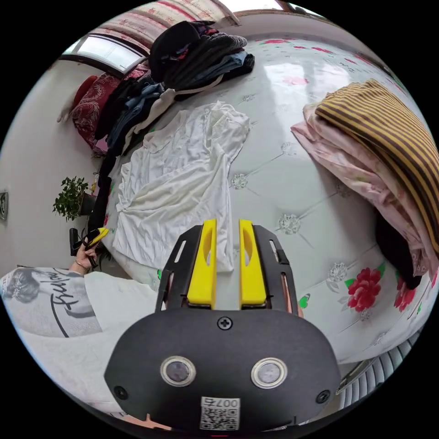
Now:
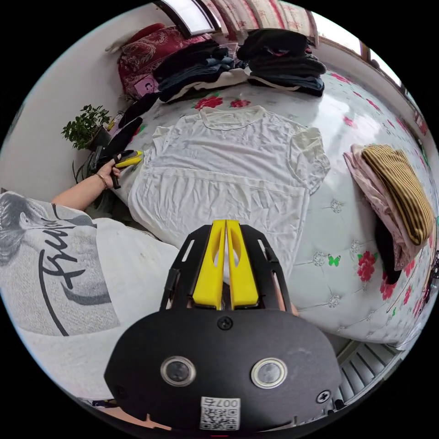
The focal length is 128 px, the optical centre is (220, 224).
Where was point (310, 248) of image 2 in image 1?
hidden
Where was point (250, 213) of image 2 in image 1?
hidden
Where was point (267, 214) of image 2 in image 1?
hidden
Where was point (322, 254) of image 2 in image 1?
hidden
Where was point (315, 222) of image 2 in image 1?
hidden
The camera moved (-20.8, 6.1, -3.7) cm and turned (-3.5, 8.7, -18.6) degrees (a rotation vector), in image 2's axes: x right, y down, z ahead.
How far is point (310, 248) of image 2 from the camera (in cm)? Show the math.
In image 1: hidden, so can't triangulate
Estimated depth ≈ 24.1 cm
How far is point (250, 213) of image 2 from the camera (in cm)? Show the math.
In image 1: hidden, so can't triangulate
Estimated depth ≈ 29.0 cm
